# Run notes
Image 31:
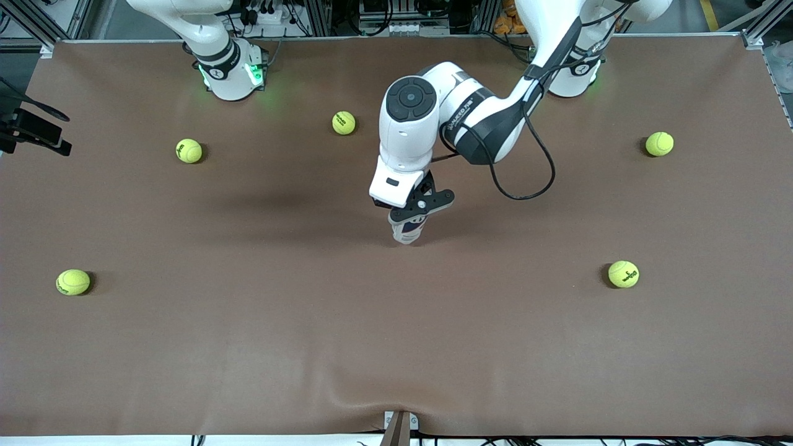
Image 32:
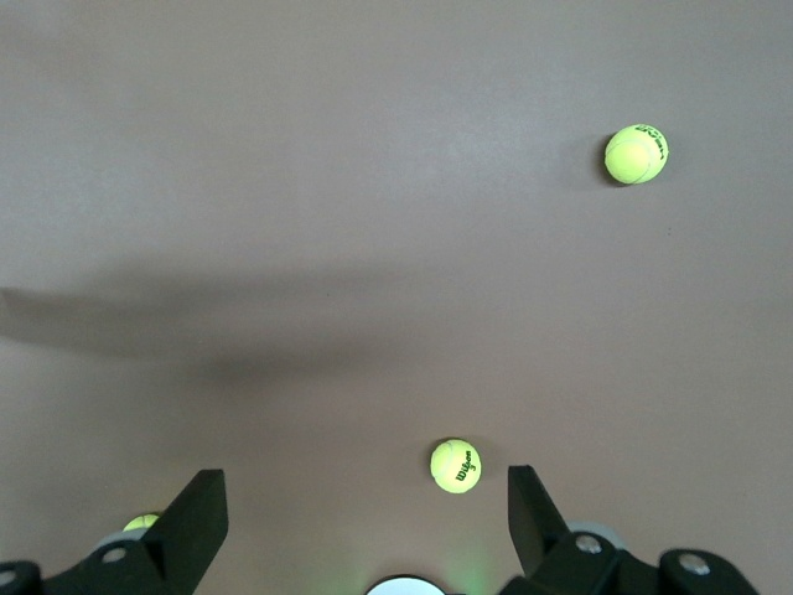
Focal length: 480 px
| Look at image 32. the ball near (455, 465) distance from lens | 0.631 m |
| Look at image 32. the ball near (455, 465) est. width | 0.070 m |
